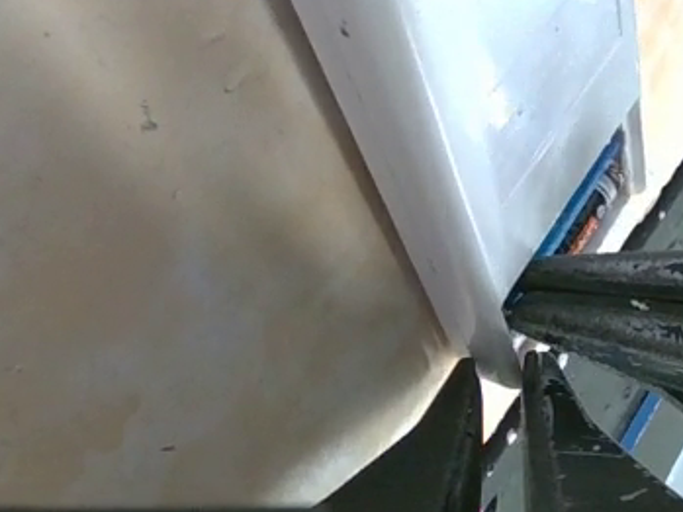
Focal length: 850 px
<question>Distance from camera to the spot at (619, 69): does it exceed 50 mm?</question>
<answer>Yes.</answer>
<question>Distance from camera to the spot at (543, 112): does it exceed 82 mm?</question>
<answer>Yes.</answer>
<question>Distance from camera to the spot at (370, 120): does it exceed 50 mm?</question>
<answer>Yes.</answer>
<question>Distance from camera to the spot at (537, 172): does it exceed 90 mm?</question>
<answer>Yes.</answer>
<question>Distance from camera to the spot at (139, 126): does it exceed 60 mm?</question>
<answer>Yes.</answer>
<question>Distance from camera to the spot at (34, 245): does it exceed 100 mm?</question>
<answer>No.</answer>
